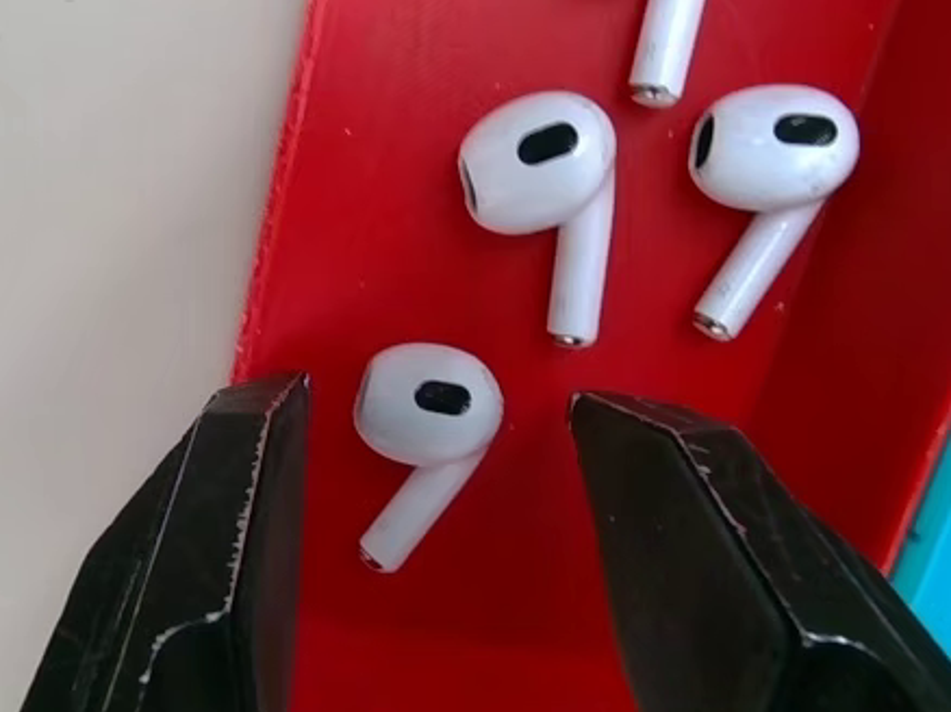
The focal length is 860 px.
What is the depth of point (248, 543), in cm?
6.6
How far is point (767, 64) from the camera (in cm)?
10.3
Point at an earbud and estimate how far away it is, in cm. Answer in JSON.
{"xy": [537, 159], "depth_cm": 9.3}
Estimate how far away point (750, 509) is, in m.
0.07
